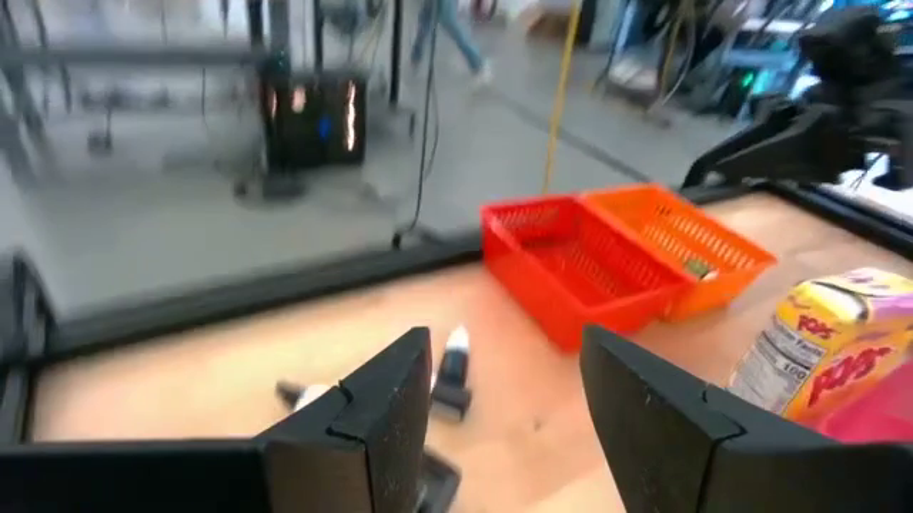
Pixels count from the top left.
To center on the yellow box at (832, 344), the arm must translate right.
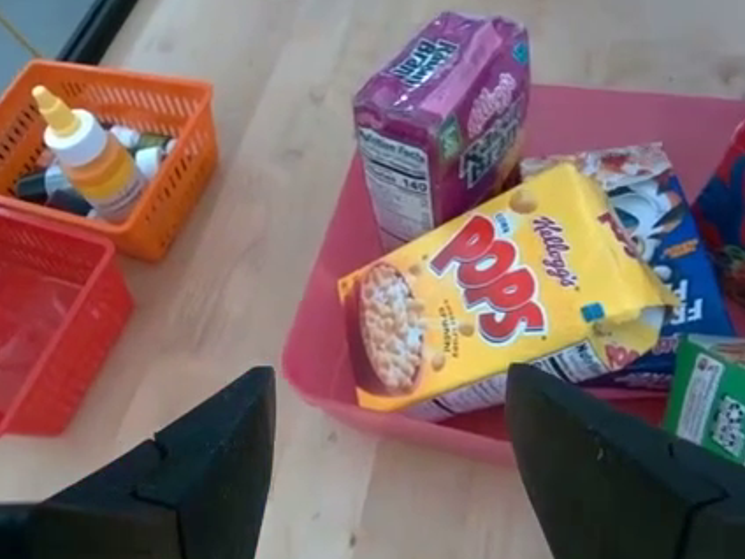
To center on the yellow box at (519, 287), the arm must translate right.
